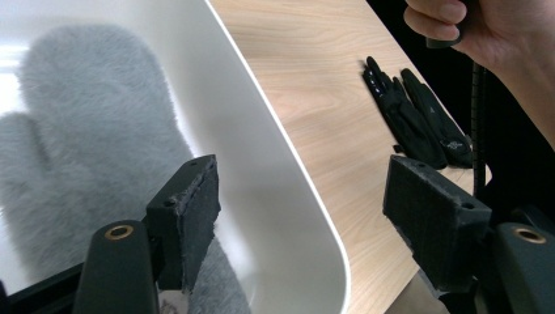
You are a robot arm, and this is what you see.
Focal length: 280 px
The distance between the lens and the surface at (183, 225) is 7.0cm.
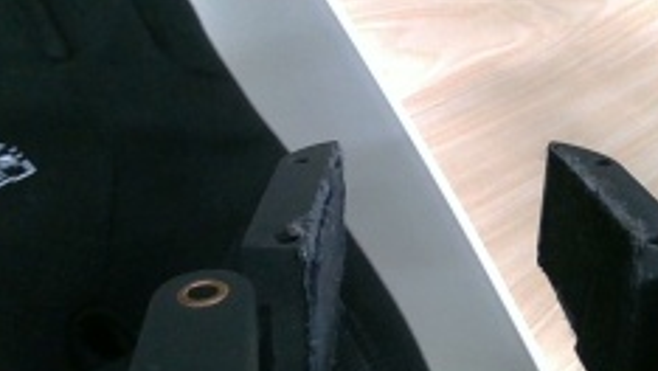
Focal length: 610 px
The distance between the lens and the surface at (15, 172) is 14.1cm.
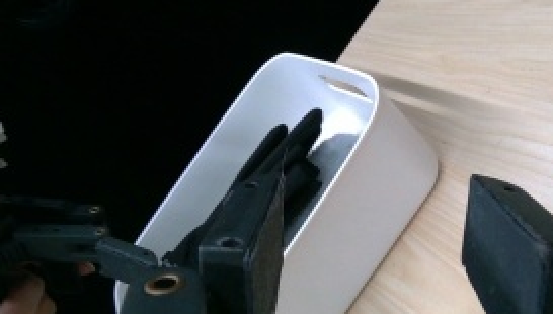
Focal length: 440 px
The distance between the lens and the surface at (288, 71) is 42.7cm.
